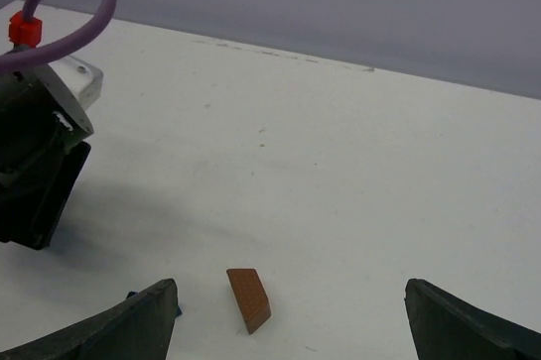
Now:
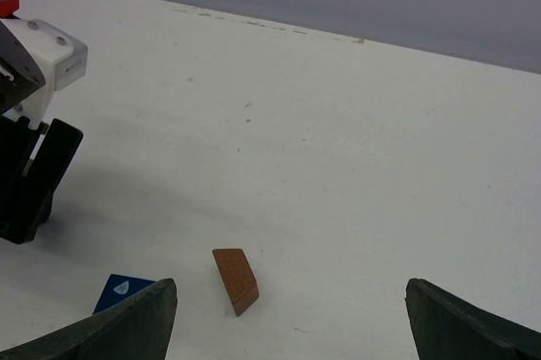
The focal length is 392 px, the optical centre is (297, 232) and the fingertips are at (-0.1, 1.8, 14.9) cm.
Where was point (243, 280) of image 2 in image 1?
[256, 299]
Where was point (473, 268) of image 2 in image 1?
[480, 289]
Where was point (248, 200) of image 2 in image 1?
[262, 222]
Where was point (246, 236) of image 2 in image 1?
[259, 256]
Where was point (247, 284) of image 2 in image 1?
[260, 303]
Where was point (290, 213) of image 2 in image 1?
[302, 235]
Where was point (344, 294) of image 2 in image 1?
[354, 314]
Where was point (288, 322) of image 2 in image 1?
[299, 341]
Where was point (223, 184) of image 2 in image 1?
[238, 206]
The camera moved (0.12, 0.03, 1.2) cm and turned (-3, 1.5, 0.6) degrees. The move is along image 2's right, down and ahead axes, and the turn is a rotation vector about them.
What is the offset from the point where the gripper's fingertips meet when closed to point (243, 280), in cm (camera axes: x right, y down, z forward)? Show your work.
Match in image 1: (256, 299)
Lens distortion: small
Without the rotation = (256, 299) rotated by (3, -1.5, -0.6) degrees = (247, 279)
Shift in x = 247 − 243 = 4 px, too small to triangulate
Depth ≈ 30.5 cm
Right of the camera = (x − centre x) × depth ÷ focal length = (243 − 297) × 30.5 ÷ 392 = -4.2 cm
Down from the camera = (y − centre y) × depth ÷ focal length = (280 − 232) × 30.5 ÷ 392 = 3.7 cm
From the fingertips = (right, down, depth) − fingertips = (-4.2, 3.7, 30.5) − (-0.1, 1.8, 14.9) = (-4.1, 1.9, 15.6) cm
If I closed now, would that point be between the fingertips? no
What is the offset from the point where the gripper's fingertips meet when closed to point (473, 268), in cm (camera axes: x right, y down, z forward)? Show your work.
Match in image 1: (480, 289)
Lens distortion: small
Without the rotation = (480, 289) rotated by (3, -1.5, -0.6) degrees = (467, 266)
Shift in x = 467 − 473 = -6 px, too small to triangulate
Depth ≈ 34.4 cm
Right of the camera = (x − centre x) × depth ÷ focal length = (473 − 297) × 34.4 ÷ 392 = 15.4 cm
Down from the camera = (y − centre y) × depth ÷ focal length = (268 − 232) × 34.4 ÷ 392 = 3.2 cm
From the fingertips = (right, down, depth) − fingertips = (15.4, 3.2, 34.4) − (-0.1, 1.8, 14.9) = (15.5, 1.4, 19.5) cm
If I closed now, would that point be between the fingertips? no
